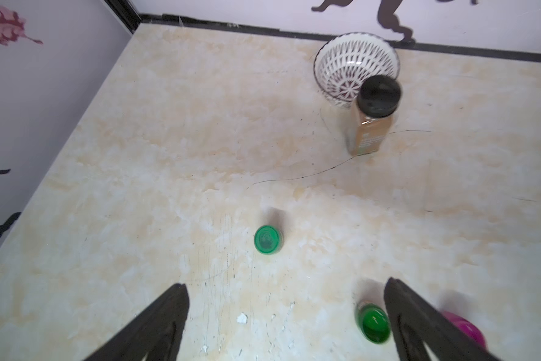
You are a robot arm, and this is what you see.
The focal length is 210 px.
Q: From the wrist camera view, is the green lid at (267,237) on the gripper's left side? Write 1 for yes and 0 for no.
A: 1
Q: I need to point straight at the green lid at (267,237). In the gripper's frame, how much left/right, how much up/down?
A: left: 1.0 in / down: 3.5 in
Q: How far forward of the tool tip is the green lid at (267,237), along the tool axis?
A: about 5.3 in
